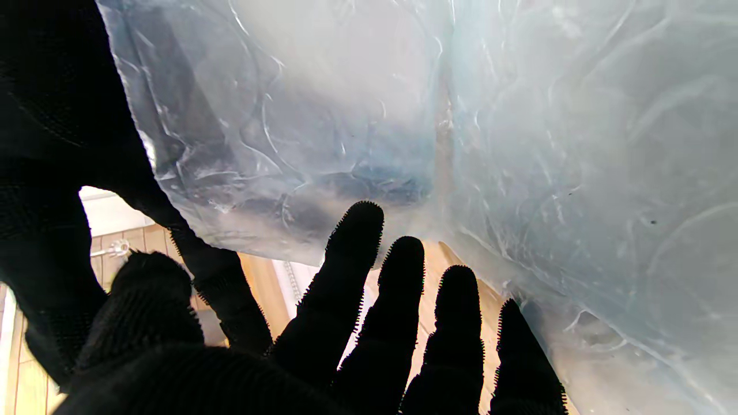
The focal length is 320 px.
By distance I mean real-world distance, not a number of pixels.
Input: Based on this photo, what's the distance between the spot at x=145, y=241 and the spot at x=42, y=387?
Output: 20.7 cm
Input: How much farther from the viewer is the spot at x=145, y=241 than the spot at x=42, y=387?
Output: 13.0 cm
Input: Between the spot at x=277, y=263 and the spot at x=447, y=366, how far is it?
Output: 43.2 cm
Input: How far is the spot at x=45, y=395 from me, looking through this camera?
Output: 35.0 cm
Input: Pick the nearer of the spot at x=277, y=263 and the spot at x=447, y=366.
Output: The spot at x=447, y=366
